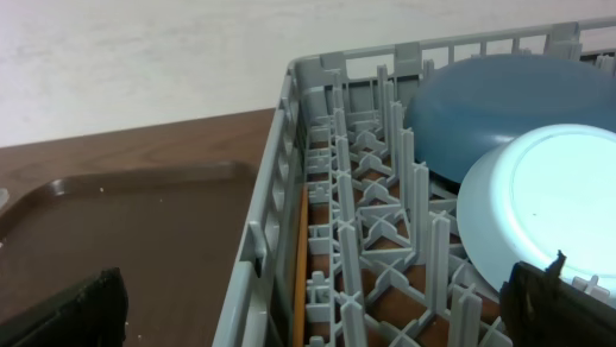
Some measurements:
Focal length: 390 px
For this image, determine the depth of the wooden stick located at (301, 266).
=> 30.1cm
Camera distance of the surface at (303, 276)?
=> 29.3cm
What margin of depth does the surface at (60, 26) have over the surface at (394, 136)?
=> 17.7cm
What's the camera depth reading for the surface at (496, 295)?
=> 25.3cm
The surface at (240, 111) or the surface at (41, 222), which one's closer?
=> The surface at (41, 222)
